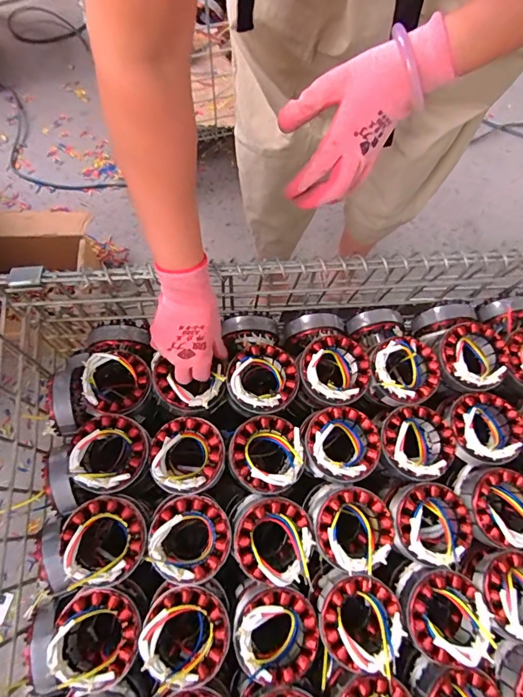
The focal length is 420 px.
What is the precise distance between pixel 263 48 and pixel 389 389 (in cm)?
42.4

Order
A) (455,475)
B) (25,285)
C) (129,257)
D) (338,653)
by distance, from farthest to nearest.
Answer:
(129,257) → (455,475) → (25,285) → (338,653)

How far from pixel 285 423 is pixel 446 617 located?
280mm

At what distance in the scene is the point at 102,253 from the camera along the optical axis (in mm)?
1019

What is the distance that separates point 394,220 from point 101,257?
0.680 meters

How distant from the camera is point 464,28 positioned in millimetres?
331

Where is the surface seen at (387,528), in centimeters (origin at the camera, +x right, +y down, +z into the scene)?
(13.9, 19.8, 46.2)

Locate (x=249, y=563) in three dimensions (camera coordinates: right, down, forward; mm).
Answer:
(-12, 228, 445)

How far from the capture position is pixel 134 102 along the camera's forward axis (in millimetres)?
301

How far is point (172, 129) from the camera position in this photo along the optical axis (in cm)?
32.9

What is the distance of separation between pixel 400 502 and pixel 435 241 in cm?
83.1

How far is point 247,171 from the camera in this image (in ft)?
2.114

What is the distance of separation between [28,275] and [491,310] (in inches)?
23.48

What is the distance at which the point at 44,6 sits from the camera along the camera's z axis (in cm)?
127.4

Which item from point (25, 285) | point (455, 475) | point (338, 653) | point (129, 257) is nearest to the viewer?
point (338, 653)

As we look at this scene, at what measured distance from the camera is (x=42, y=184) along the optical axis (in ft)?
3.554

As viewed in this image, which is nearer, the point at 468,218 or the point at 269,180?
the point at 269,180

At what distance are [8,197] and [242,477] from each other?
0.999 meters

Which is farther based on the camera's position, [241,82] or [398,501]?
[241,82]

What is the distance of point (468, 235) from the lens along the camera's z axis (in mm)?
1097

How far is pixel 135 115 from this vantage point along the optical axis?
0.307 metres

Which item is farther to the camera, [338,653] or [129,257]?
[129,257]

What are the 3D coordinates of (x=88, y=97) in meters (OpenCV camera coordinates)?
(-0.483, -0.699, 1.171)
